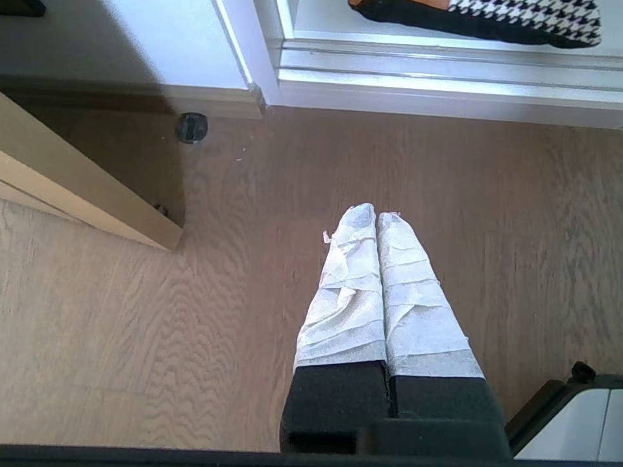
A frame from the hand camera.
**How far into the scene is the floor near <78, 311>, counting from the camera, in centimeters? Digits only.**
75.8

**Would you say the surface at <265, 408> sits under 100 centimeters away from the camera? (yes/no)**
Yes

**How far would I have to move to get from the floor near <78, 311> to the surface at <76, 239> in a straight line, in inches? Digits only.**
5.3

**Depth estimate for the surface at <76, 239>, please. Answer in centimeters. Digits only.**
79.4

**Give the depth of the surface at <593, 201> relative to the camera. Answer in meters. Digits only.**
0.726

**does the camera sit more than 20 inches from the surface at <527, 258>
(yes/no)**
Yes

